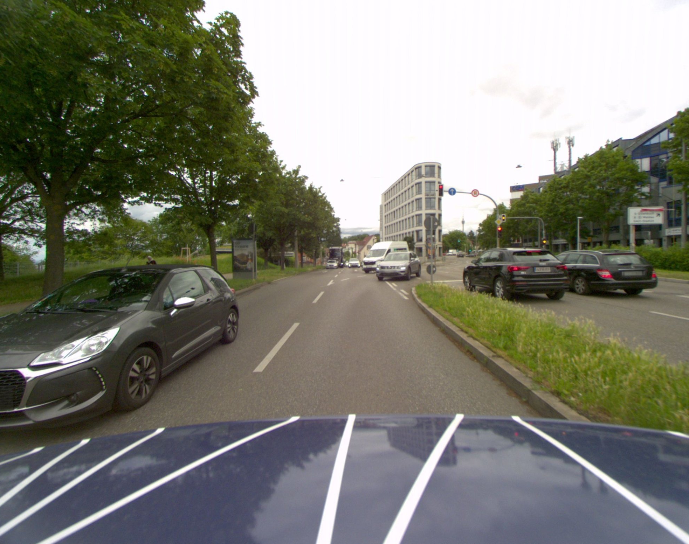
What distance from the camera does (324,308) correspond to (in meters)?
9.96

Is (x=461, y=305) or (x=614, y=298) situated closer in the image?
(x=461, y=305)

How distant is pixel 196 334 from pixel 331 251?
5085cm

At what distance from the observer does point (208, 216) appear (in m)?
14.1

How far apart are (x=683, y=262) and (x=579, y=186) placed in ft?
80.7

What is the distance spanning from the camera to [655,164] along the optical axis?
38.7m

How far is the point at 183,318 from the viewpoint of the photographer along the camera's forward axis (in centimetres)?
409

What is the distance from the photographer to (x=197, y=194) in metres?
13.5

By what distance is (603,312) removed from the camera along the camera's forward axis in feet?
25.7

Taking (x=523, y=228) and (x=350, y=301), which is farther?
(x=523, y=228)

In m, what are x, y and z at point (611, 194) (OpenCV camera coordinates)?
(30.81, -8.98, 35.52)

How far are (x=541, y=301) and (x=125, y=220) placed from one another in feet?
62.4

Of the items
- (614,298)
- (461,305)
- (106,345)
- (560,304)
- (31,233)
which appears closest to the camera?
(106,345)

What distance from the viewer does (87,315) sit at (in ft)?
14.0

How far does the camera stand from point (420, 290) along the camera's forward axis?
500 inches

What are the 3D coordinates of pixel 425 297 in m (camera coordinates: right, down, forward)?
(2.62, 0.80, 10.16)

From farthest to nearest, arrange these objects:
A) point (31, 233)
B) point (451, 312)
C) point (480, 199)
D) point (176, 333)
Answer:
point (480, 199)
point (31, 233)
point (451, 312)
point (176, 333)

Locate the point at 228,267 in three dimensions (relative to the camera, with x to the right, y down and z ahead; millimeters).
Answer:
(-10990, -444, 30635)

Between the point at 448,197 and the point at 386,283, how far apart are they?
33.6ft

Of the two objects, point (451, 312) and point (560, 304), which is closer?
point (451, 312)

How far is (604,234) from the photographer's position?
3862 cm

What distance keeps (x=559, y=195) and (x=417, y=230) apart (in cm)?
2732

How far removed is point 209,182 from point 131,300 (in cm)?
1088
